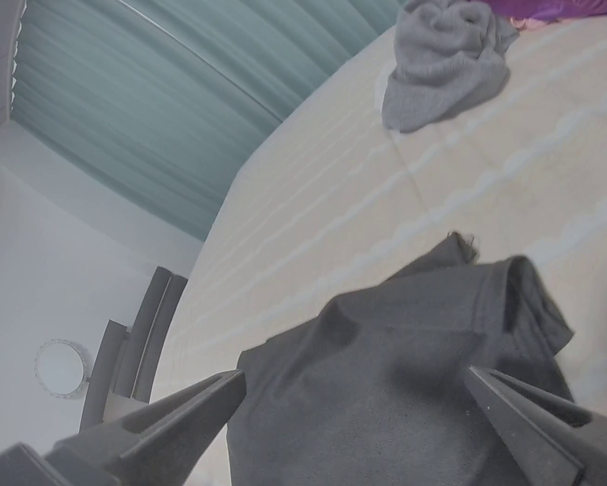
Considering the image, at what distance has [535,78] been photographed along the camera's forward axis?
0.145m

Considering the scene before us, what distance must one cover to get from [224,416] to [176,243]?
8.699 feet

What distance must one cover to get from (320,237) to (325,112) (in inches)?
19.74

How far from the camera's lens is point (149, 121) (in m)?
1.578

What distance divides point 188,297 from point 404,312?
83.1 centimetres

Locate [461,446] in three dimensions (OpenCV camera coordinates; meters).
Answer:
(0.071, 0.098, 0.076)

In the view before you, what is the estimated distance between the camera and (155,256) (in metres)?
2.203

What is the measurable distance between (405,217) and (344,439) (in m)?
0.183

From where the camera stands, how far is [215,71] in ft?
4.272

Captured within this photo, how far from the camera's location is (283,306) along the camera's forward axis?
294 millimetres

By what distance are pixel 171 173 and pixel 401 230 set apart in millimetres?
2188

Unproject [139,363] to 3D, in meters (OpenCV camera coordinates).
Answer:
(-1.387, 0.949, 1.706)

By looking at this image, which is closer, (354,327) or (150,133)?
(354,327)

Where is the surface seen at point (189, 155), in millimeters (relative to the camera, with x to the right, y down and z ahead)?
(-899, -672, 1783)

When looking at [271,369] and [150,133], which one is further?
[150,133]

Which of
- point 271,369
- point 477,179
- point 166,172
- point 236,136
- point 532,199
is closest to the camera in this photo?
point 532,199

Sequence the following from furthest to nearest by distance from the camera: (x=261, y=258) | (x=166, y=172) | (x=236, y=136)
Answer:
1. (x=166, y=172)
2. (x=236, y=136)
3. (x=261, y=258)

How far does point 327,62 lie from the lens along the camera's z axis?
119.4 cm

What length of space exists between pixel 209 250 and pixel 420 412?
901mm

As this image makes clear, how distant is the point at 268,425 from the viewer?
0.185 metres

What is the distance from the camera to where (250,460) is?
0.181m

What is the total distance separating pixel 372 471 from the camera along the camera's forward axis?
103 mm

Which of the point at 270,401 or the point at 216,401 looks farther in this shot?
the point at 270,401
